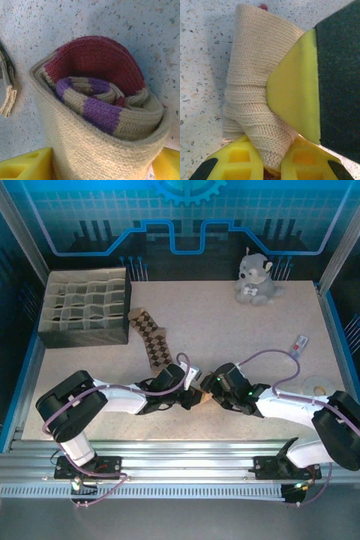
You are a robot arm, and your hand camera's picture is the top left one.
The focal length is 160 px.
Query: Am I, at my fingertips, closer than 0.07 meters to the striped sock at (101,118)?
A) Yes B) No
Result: A)
